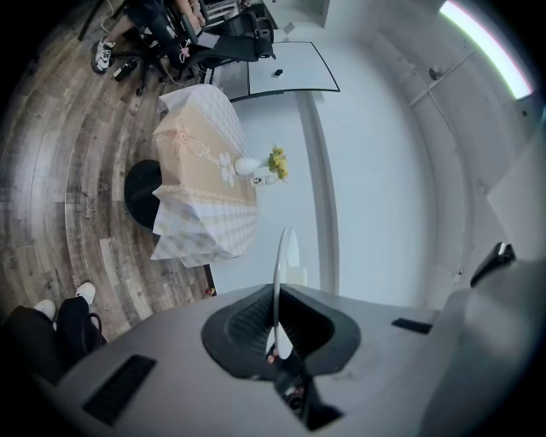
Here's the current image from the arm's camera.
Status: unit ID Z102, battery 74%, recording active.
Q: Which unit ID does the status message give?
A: The unit ID is Z102.
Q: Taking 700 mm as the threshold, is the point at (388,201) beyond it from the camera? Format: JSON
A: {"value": true}
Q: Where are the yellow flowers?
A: In a white vase on the table
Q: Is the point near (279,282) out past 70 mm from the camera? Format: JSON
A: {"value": true}
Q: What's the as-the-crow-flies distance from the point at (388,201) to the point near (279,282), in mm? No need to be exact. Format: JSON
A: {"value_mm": 1426}
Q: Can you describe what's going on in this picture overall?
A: This is a sideways wide-angle view of a bright room with pale walls and a wood-look floor. A table with a patterned cloth holds a vase of yellow flowers, and a whiteboard and black office chair are nearby. Parts of people can be seen at the edges, and a grey surface with a dark gripper-like part fills the foreground.
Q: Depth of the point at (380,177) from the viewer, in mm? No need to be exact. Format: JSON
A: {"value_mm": 1005}
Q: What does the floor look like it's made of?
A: Wood or wood-look planks
